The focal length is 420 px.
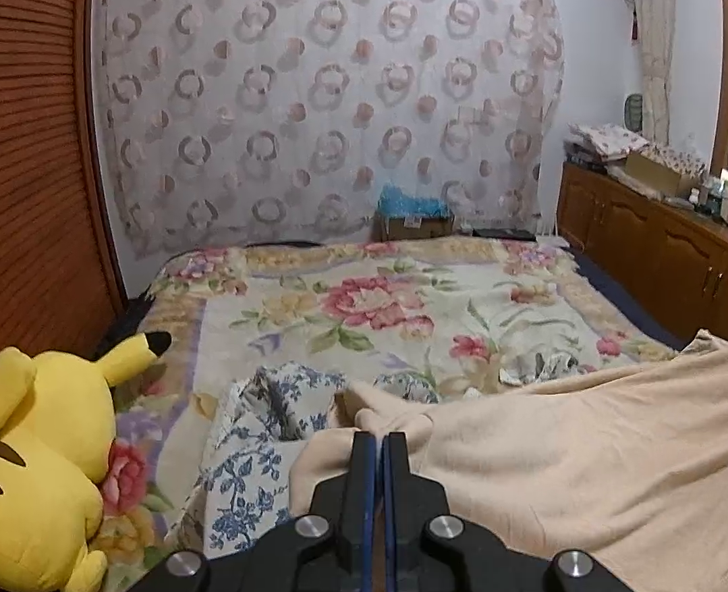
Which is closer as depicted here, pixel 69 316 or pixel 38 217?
pixel 38 217

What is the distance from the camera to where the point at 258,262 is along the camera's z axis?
4.025ft

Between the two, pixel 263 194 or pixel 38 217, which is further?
pixel 263 194

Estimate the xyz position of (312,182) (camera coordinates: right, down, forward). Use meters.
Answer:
(-0.245, -0.535, 1.897)

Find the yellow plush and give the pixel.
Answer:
(35, 481)

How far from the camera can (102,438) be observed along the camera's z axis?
472 mm

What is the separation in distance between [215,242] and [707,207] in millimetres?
2314

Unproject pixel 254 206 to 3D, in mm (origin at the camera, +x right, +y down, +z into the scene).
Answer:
(-519, -428, 1899)

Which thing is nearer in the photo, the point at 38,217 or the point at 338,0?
the point at 38,217

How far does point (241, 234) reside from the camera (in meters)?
1.947

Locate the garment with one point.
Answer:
(622,447)

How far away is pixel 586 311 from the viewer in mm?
1044

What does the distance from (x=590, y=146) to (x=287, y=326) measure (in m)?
1.745

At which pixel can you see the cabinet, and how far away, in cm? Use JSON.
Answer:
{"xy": [676, 252], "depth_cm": 131.5}

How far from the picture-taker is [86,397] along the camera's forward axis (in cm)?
48.0

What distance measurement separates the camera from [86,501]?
0.399m

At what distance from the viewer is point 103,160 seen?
5.352ft

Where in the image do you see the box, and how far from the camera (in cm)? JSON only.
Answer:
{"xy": [413, 225], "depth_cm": 182.8}

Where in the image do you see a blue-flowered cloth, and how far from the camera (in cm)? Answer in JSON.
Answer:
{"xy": [244, 468], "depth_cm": 29.3}

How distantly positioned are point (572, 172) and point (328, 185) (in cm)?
129.8

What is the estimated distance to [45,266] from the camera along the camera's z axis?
661 millimetres

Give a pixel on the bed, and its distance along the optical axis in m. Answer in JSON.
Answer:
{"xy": [386, 306], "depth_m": 1.051}

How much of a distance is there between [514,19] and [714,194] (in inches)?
49.12
